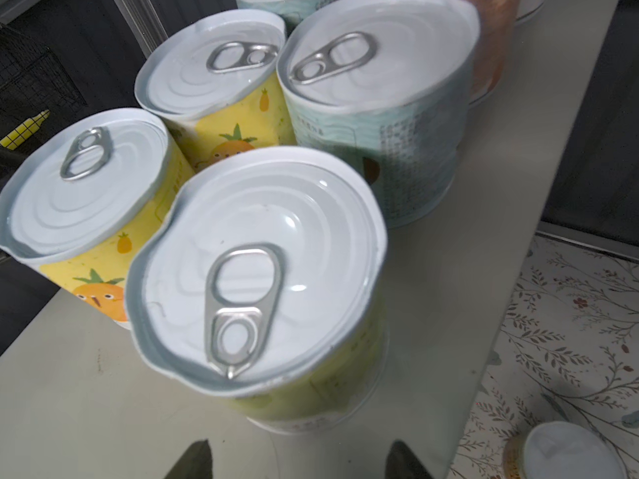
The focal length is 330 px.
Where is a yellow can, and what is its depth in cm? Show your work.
Position in the image: (208, 84)
Edges: (146, 109), (275, 73)
Span in pixels = sqrt((275 - 146)^2 + (109 - 73)^2) = 134 px
Actual span ≈ 5.9 cm
Depth = focal length * actual span / span in pixels = 330 * 5.9 / 134 = 14.5 cm
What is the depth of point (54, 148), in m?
0.149
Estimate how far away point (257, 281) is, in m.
0.089
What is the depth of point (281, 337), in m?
0.079
